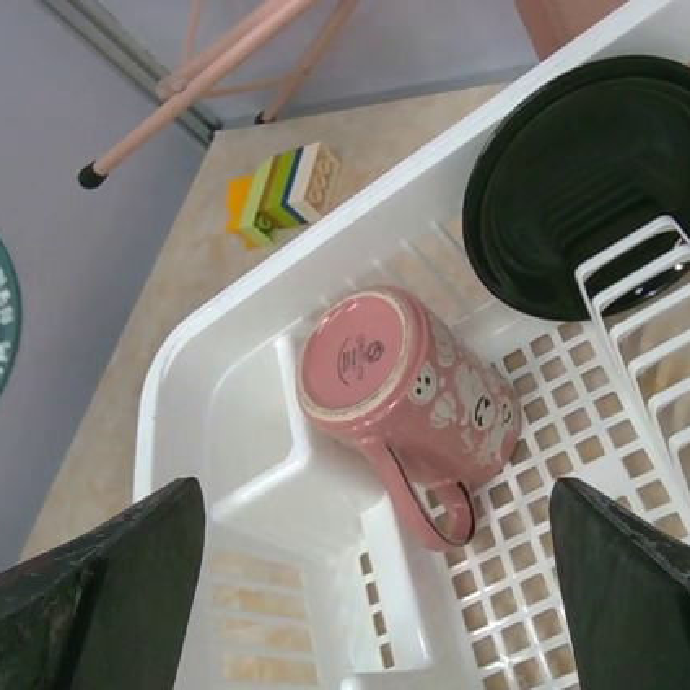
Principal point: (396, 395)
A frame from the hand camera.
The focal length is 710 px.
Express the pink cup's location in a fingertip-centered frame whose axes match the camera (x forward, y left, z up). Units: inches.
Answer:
(7.7, -0.3, 0.8)
